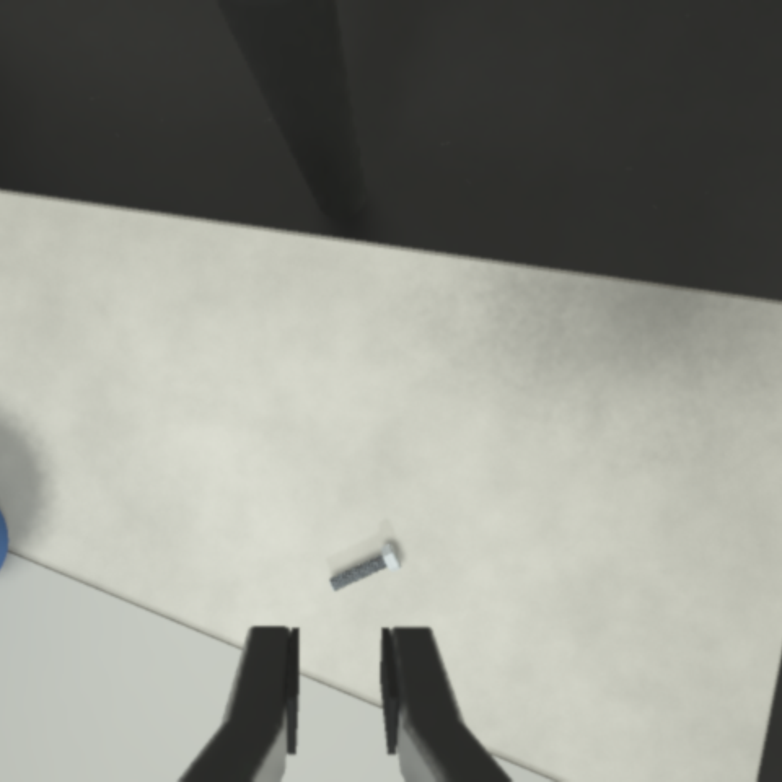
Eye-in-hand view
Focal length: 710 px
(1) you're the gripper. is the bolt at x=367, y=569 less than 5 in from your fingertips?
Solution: nope
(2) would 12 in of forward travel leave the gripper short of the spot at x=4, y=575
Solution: nope
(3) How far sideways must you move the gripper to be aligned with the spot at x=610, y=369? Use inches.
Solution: right: 5.6
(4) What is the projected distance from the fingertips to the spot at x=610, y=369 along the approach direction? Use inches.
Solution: 8.9
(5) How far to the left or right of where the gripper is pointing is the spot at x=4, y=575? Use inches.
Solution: left: 7.1
